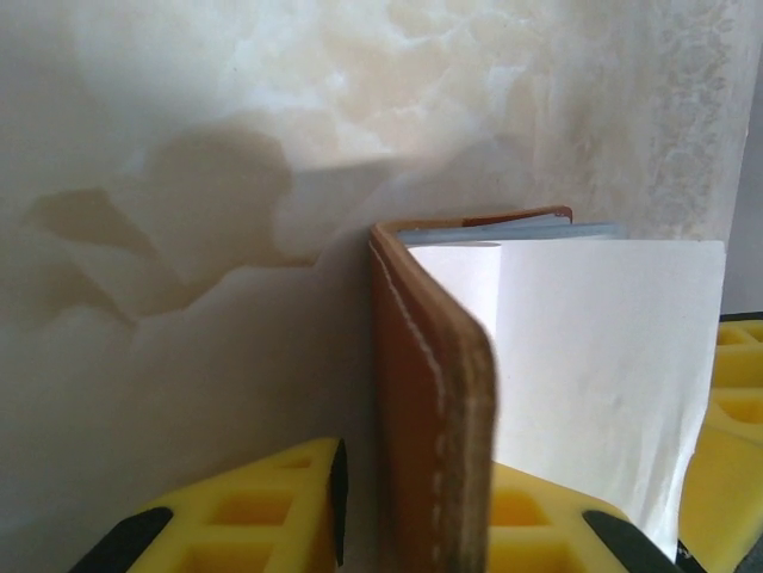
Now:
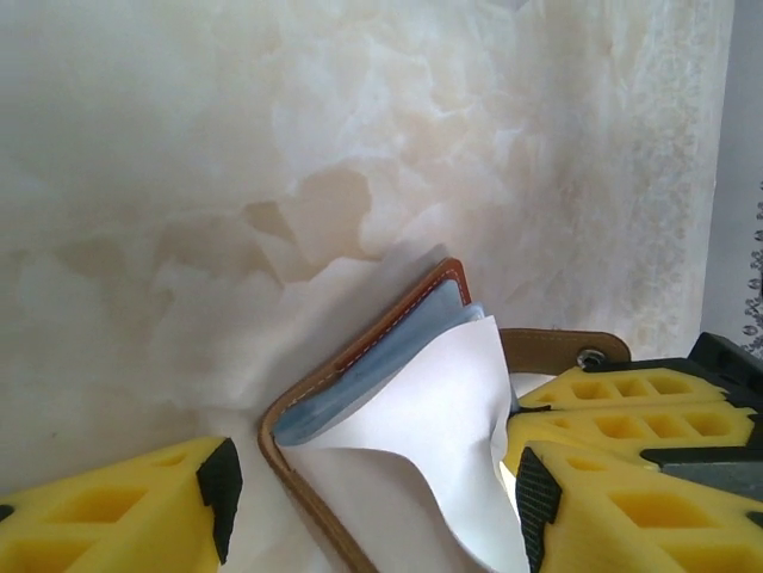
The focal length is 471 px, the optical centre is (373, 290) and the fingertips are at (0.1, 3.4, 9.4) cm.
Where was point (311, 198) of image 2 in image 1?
[177, 178]
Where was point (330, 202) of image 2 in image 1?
[215, 183]
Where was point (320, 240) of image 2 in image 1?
[199, 246]
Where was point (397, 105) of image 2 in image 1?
[332, 26]
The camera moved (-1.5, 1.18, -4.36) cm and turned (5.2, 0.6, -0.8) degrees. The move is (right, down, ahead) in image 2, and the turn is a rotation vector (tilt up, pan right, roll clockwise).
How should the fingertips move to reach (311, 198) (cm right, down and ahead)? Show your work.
Same point in image 1: (177, 178)
Lens distortion: small
Without the rotation = (177, 178) rotated by (-5.2, -0.6, 0.8) degrees = (176, 219)
Parallax in x = 176 − 311 = -135 px
Pixels from centre = 176 − 373 = -197 px
Depth = (focal length × move right − pixels from centre × move ahead) ÷ parallax = (471 × (-1.5) − (-197) × (-4.36)) ÷ (-135) = (-706.5 − 858.92) ÷ (-135) = -1565.42 ÷ (-135) = 11.6 cm
Right of the camera = (x − centre x) × depth ÷ focal length = (311 − 373) × 11.6 ÷ 471 = -1.5 cm
Down from the camera = (y − centre y) × depth ÷ focal length = (198 − 290) × 11.6 ÷ 471 = -2.3 cm
Offset = (right, down, depth) − fingertips = (-1.5, -2.3, 11.6) − (0.1, 3.4, 9.4) = (-1.6, -5.7, 2.2) cm
Would closing now pinch that exact spot? no
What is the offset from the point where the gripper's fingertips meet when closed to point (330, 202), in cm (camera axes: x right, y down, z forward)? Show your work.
Same point in image 1: (215, 183)
Lens distortion: small
Without the rotation = (215, 183) rotated by (-5.2, -0.6, 0.8) degrees = (213, 225)
Parallax in x = 213 − 330 = -117 px
Pixels from centre = 213 − 373 = -160 px
Depth = (focal length × move right − pixels from centre × move ahead) ÷ parallax = (471 × (-1.5) − (-160) × (-4.36)) ÷ (-117) = (-706.5 − 697.6) ÷ (-117) = -1404.1 ÷ (-117) = 12.0 cm
Right of the camera = (x − centre x) × depth ÷ focal length = (330 − 373) × 12.0 ÷ 471 = -1.1 cm
Down from the camera = (y − centre y) × depth ÷ focal length = (202 − 290) × 12.0 ÷ 471 = -2.2 cm
Offset = (right, down, depth) − fingertips = (-1.1, -2.2, 12.0) − (0.1, 3.4, 9.4) = (-1.2, -5.6, 2.6) cm
Would closing now pinch that exact spot? no
